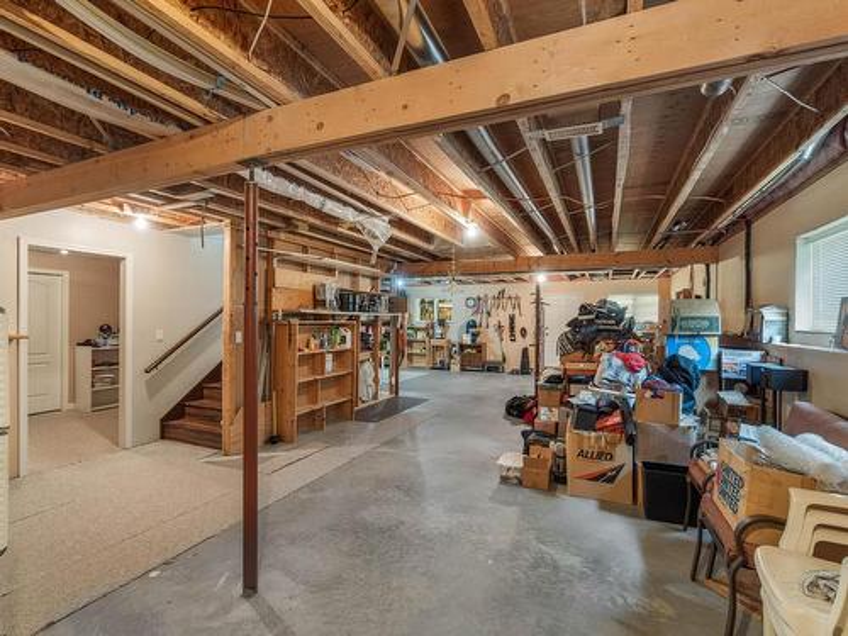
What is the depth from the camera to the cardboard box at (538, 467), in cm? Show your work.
Opposite edges: (537, 444), (537, 490)
Actual span across the view ≈ 37.8 cm
Span in pixels = 490 − 444 = 46 px
Focal length ≈ 430 px
Distance from the camera = focal length × actual span / span in pixels = 430 × 37.8 / 46 = 353.3 cm
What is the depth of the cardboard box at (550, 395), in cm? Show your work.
Opposite edges: (536, 395), (564, 395)
Actual span across the view ≈ 29.4 cm
Span in pixels = 564 − 536 = 28 px
Distance from the camera = focal length × actual span / span in pixels = 430 × 29.4 / 28 = 451.5 cm
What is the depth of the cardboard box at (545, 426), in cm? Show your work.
Opposite edges: (533, 427), (558, 427)
Actual span across the view ≈ 25.1 cm
Span in pixels = 558 − 533 = 25 px
Distance from the camera = focal length × actual span / span in pixels = 430 × 25.1 / 25 = 431.7 cm
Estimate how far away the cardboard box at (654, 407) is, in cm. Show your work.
Opposite edges: (634, 407), (681, 407)
Actual span across the view ≈ 35.3 cm
Span in pixels = 681 − 634 = 47 px
Distance from the camera = focal length × actual span / span in pixels = 430 × 35.3 / 47 = 323.0 cm
